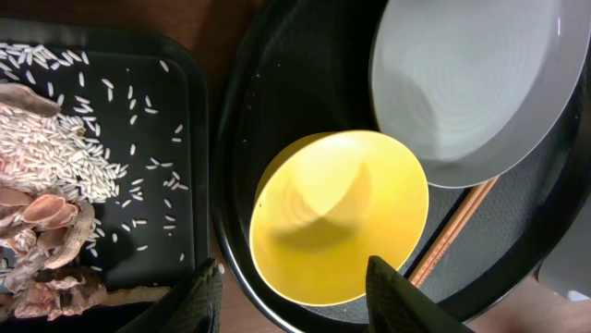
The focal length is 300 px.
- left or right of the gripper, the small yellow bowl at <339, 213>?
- right
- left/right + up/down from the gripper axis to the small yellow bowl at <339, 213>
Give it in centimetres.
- right: 3.5 centimetres, then down: 6.2 centimetres
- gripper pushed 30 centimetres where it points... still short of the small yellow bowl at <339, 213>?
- no
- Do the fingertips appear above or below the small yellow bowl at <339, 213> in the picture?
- below
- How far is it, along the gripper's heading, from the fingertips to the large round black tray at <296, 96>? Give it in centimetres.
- 13.0 centimetres
